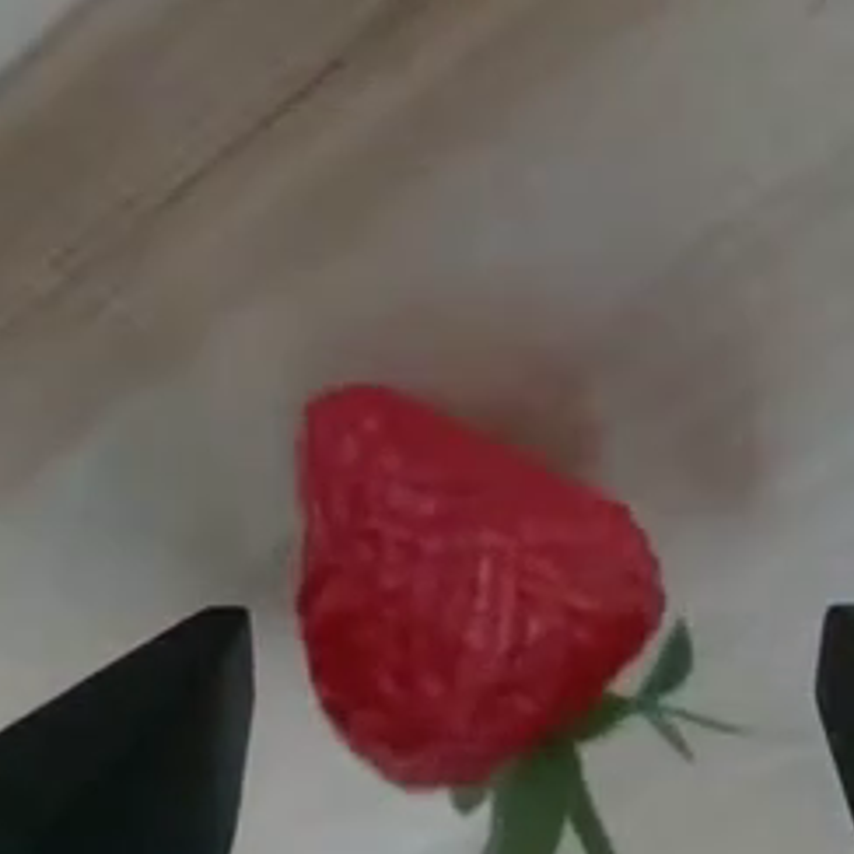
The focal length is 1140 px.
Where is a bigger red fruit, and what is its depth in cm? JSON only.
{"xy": [484, 600], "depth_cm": 8.8}
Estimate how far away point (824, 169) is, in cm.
9.7
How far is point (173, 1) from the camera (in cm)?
8.4
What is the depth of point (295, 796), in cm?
13.3
